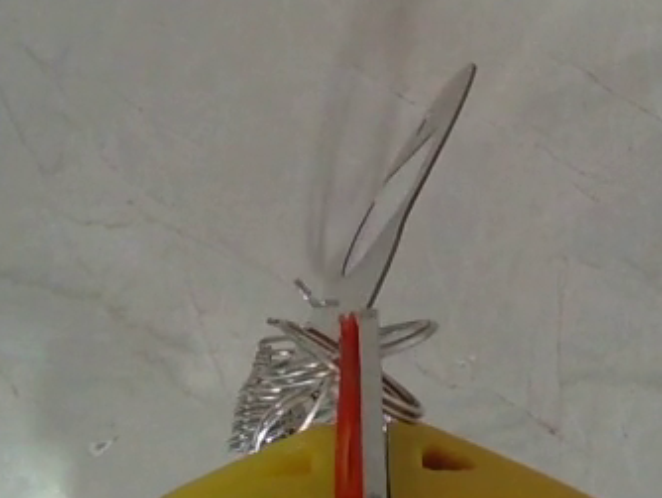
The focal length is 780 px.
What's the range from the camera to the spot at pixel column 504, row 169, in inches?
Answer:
around 10.8 in
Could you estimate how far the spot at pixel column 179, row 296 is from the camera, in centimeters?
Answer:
around 29.1 cm
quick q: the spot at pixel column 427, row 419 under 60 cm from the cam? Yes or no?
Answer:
yes
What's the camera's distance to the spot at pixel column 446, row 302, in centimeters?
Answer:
around 27.5 cm
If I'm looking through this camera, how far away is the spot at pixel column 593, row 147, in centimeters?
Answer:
around 27.1 cm
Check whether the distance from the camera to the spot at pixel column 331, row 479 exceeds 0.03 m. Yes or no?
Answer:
yes
